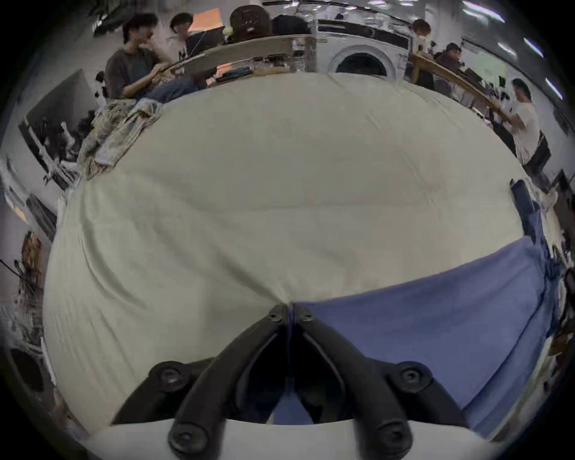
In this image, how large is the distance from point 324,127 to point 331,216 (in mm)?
145

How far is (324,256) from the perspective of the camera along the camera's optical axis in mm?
122

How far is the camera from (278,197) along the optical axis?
14.8cm

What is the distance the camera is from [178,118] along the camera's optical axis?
0.29m

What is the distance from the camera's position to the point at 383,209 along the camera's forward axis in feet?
0.44

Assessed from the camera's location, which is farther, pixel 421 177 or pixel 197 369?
pixel 421 177

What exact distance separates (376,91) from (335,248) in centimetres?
45.3

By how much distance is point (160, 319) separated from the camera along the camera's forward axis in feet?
0.34

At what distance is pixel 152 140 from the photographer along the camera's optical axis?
25.5 cm

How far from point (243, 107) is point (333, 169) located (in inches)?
9.43

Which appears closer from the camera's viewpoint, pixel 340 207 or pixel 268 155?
pixel 340 207

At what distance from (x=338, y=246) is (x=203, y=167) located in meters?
0.17

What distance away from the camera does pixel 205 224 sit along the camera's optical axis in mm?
141

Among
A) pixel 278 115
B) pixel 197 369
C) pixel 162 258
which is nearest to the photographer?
pixel 197 369

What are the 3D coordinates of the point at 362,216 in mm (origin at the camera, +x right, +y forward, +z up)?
(62, 133, 12)

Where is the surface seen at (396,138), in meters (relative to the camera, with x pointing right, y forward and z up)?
(0.153, 0.187, 0.130)

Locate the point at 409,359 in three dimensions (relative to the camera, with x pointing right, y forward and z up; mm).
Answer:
(103, 93, -110)

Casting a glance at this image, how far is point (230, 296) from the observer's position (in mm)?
112

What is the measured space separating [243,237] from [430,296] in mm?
176

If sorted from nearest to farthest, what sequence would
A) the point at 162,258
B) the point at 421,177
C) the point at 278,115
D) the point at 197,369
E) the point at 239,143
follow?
the point at 197,369
the point at 162,258
the point at 421,177
the point at 239,143
the point at 278,115

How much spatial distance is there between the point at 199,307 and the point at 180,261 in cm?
4.4

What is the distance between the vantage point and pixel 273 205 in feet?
0.47

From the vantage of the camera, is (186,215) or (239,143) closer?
(186,215)
